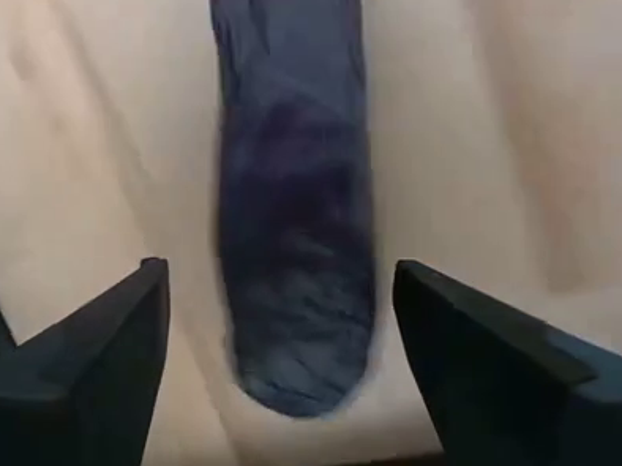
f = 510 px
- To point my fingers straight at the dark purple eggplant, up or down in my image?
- Up.
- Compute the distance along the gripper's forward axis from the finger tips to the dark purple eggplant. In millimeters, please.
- 13mm.
